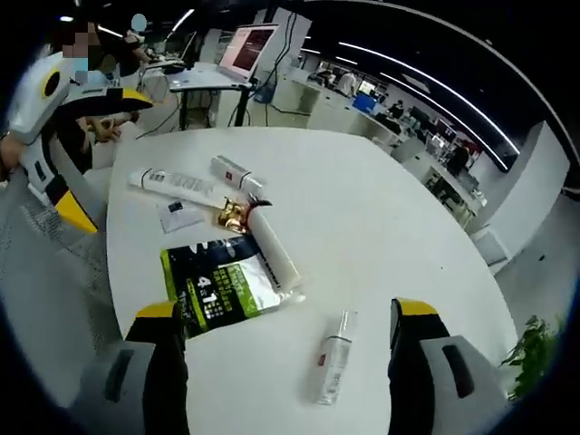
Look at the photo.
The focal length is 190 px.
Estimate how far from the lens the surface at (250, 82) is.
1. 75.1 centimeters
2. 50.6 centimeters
2.

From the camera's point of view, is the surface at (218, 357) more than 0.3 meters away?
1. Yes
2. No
2.

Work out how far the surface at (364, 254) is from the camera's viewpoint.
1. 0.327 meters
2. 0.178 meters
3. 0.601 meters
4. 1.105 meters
1.

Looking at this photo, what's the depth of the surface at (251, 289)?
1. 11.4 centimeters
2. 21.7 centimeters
2.

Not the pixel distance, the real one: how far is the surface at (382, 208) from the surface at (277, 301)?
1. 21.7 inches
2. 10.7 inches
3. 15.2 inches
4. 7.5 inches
3.

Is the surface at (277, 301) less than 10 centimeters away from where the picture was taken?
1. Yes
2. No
2.

